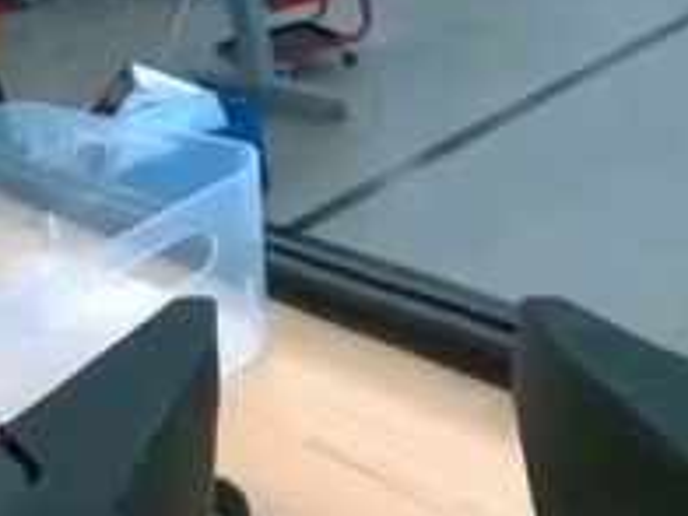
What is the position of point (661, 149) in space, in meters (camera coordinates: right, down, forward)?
(0.702, -0.248, 2.590)

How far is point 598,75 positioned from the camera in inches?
120.61

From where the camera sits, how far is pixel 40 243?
1.882 ft

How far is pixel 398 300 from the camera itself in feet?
1.49

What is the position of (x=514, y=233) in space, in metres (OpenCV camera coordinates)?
(0.337, -0.054, 2.338)

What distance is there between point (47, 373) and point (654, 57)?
2936 mm

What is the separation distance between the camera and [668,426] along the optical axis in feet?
0.26

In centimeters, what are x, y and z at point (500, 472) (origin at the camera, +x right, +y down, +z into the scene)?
(4.8, 6.6, 37.2)

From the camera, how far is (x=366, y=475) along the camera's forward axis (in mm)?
379

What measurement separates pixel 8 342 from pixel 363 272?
160 mm

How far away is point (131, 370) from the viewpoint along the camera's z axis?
0.09m

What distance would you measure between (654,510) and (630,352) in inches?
0.64

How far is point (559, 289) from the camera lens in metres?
2.12

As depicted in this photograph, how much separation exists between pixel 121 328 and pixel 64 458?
32.6 cm

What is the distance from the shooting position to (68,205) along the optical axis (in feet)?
1.87

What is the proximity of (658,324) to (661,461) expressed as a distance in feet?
6.40

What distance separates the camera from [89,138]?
1.702 feet
